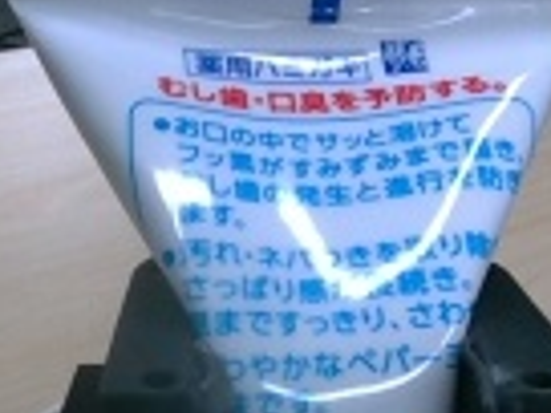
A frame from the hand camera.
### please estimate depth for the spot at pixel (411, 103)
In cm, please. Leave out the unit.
8.8

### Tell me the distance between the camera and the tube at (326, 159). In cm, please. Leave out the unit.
8.6

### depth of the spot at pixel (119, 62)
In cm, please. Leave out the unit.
8.7

